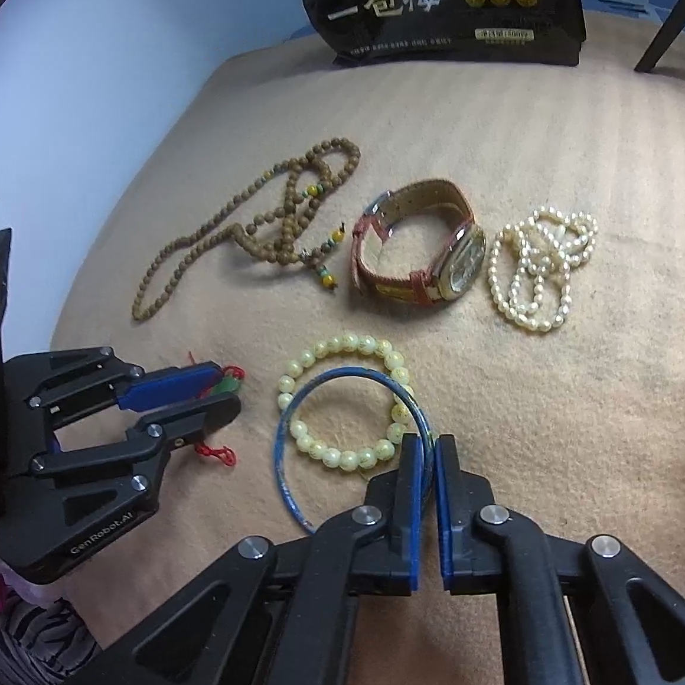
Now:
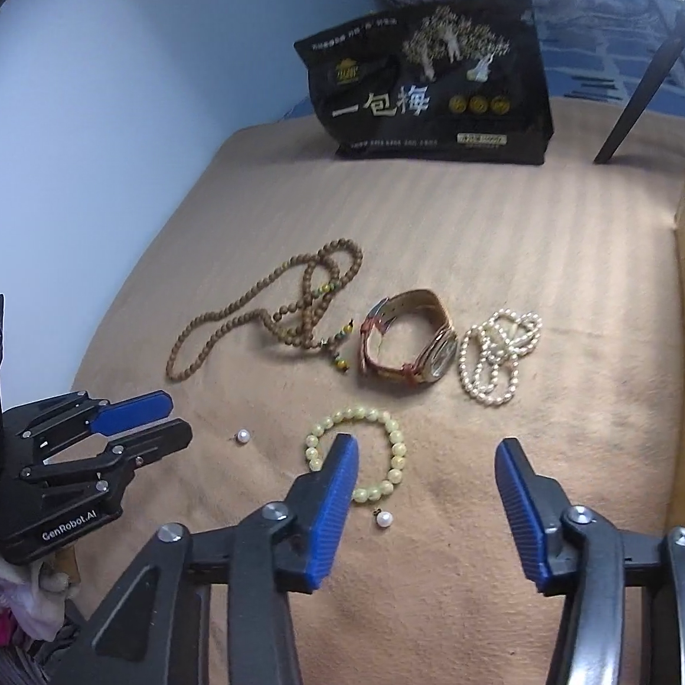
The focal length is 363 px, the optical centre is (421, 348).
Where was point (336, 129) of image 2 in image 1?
[332, 35]
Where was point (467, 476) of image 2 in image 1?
[502, 435]
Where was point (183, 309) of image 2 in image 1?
[156, 240]
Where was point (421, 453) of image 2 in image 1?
[435, 400]
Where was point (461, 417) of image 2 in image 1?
[493, 349]
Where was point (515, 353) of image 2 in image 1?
[566, 261]
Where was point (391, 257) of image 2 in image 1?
[396, 153]
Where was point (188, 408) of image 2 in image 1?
[150, 351]
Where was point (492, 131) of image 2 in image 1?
[517, 25]
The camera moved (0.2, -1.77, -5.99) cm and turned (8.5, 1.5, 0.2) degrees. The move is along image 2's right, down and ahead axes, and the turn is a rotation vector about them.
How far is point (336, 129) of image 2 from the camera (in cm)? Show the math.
Same point in image 1: (332, 35)
Lens distortion: too large to triangulate
Estimated depth ≈ 33.8 cm
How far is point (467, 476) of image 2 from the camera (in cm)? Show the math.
Same point in image 1: (502, 435)
Lens distortion: too large to triangulate
Estimated depth ≈ 18.0 cm
